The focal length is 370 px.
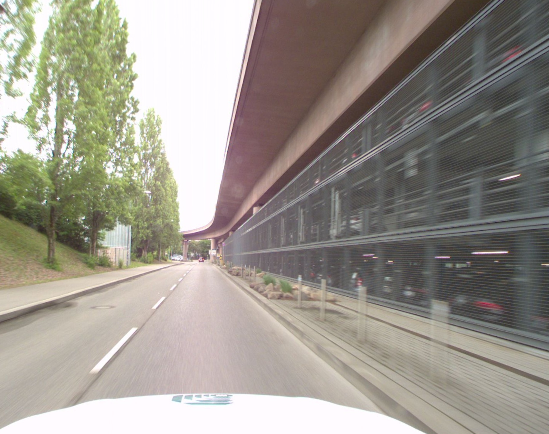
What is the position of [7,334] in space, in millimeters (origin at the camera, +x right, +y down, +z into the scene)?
(-5142, 2216, 6193)

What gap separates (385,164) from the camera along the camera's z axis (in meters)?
11.9

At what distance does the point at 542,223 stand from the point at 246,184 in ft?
134

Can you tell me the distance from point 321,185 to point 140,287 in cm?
971

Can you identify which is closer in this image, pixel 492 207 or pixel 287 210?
pixel 492 207

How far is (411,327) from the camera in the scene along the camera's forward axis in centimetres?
833

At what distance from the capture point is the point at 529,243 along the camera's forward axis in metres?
6.81

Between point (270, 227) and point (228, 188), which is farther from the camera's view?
point (228, 188)

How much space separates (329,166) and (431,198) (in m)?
7.56

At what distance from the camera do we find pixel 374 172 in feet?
40.1

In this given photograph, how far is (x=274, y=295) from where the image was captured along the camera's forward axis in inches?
490

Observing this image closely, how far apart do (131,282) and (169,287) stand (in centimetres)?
448

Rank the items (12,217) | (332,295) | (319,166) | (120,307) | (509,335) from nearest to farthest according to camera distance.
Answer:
1. (509,335)
2. (120,307)
3. (332,295)
4. (319,166)
5. (12,217)

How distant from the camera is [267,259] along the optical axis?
30.6m

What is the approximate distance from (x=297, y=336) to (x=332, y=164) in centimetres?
994

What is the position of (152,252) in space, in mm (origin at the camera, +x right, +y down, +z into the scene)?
(-22981, 6321, 66693)

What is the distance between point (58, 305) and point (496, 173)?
38.2 ft

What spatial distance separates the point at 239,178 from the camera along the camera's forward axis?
43.2 m

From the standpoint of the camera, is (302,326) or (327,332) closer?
(327,332)

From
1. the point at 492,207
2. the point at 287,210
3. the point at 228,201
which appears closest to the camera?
the point at 492,207

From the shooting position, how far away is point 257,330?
7.78 meters

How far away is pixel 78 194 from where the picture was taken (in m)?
22.7

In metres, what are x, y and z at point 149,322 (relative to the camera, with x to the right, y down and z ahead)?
(-2.90, 2.40, 8.12)
